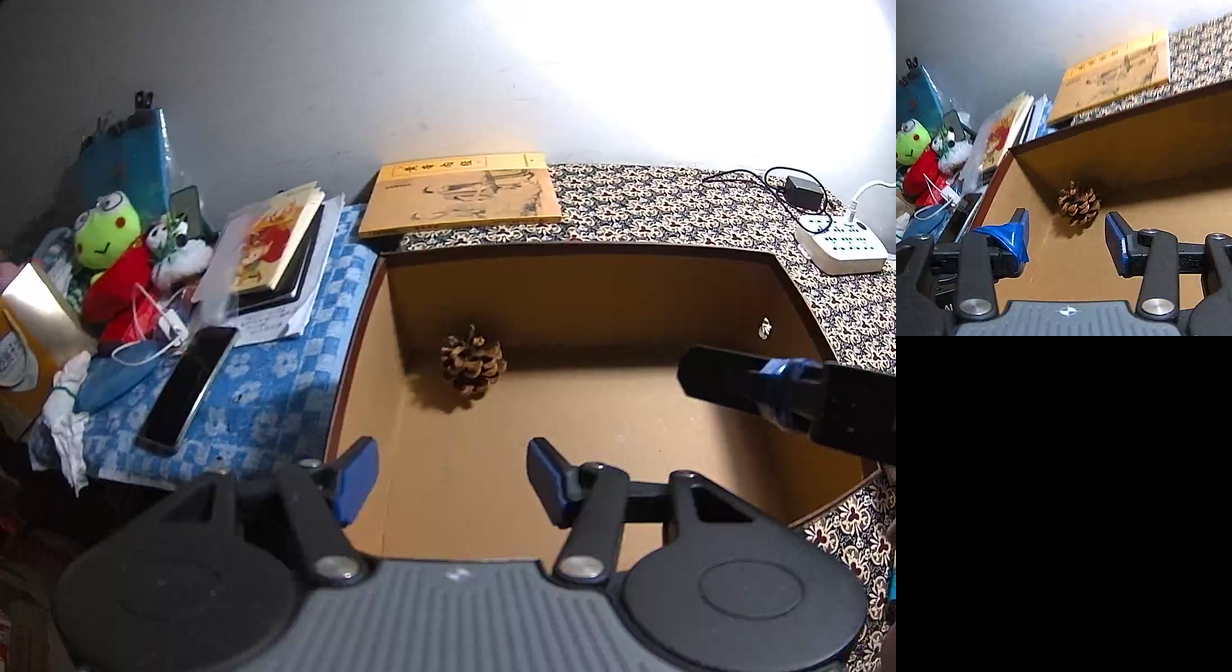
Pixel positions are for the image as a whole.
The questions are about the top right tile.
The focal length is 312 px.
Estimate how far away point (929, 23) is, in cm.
70.3
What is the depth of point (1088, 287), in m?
0.303
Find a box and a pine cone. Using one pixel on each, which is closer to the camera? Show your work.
Box: pixel (1152, 140), depth ≈ 29.9 cm
Pine cone: pixel (1079, 202), depth ≈ 35.4 cm
Depths: 29.9 < 35.4
Closer: box
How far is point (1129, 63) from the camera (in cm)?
56.8
